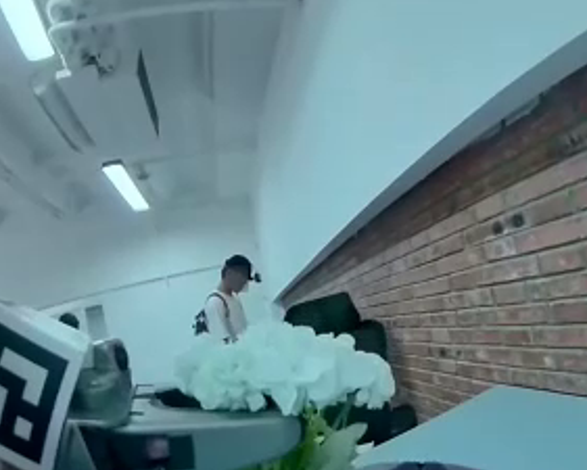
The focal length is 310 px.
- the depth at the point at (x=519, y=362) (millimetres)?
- 620 mm.
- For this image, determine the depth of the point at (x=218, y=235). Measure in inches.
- Around 188 in.
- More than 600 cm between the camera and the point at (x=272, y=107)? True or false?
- False.
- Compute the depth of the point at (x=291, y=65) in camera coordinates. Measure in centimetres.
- Maybe 205 cm.
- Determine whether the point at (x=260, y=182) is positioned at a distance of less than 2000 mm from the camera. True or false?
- False.
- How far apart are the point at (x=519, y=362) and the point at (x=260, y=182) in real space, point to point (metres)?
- It comes to 3.70 m.
